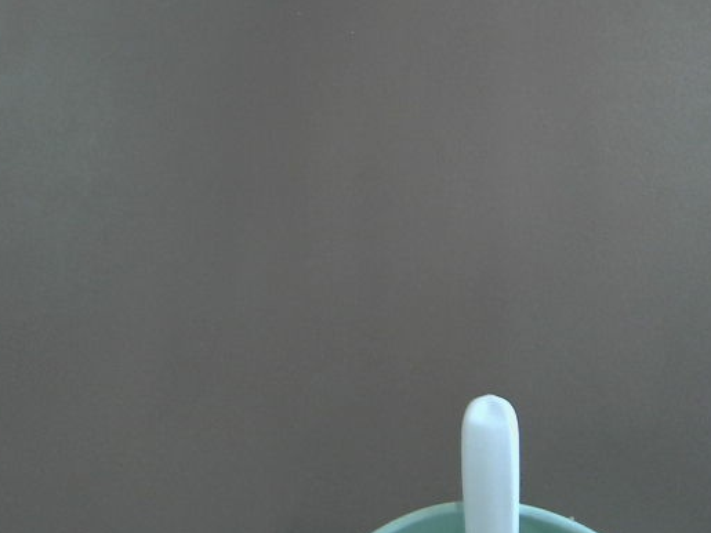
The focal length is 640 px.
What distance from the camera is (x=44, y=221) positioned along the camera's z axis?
1.178ft

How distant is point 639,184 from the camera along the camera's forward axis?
271mm

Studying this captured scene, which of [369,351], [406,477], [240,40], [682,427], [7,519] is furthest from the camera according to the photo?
[240,40]

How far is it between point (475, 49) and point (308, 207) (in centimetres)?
11.6

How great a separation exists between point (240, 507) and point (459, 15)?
10.20 inches

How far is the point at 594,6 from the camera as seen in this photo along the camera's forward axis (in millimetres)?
307

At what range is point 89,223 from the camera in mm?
350

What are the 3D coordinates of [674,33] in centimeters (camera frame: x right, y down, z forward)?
(14.9, -10.9, 29.0)

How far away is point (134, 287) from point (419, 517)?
194 millimetres

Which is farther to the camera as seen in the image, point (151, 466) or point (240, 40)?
point (240, 40)

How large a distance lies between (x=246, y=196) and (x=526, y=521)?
0.205 m

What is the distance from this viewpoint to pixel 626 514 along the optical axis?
0.233 m

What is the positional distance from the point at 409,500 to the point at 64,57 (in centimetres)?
33.4

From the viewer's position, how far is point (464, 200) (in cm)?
29.2

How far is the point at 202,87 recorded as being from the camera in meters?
0.360

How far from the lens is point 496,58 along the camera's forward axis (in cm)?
31.2

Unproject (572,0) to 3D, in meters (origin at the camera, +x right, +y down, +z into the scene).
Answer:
(0.108, -0.132, 0.311)

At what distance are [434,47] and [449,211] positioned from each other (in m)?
0.094

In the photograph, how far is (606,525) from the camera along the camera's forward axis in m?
0.234

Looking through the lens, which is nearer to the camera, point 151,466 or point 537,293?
point 537,293

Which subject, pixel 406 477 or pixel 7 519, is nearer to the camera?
pixel 406 477

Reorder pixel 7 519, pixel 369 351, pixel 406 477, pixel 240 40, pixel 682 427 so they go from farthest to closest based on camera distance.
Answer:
pixel 240 40, pixel 7 519, pixel 369 351, pixel 406 477, pixel 682 427

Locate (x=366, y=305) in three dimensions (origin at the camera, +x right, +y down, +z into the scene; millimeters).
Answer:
(5, 18, 289)
